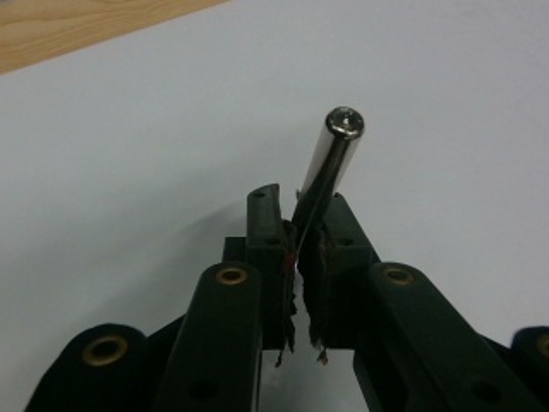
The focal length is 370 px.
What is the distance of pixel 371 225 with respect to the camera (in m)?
0.13

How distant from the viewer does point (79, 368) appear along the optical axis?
5.4 cm

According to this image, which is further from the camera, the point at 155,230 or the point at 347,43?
the point at 347,43

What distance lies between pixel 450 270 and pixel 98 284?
0.366ft

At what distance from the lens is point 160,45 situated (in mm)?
159

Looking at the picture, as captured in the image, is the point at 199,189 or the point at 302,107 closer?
the point at 199,189

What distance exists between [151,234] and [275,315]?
5.8 cm

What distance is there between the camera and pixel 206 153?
0.14 m

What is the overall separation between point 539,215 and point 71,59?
0.632 feet

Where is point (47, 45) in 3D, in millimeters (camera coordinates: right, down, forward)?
(-111, -79, 175)

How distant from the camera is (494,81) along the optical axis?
0.17 metres

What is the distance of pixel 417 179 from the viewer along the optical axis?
0.462 ft

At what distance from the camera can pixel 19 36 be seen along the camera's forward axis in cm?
17.5

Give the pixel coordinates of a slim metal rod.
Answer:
(331, 162)

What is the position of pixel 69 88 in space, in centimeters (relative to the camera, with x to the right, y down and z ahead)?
(-8.1, -4.6, 14.2)

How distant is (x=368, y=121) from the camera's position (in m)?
0.15

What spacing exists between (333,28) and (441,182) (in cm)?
9.0

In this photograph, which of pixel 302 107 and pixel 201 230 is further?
pixel 302 107
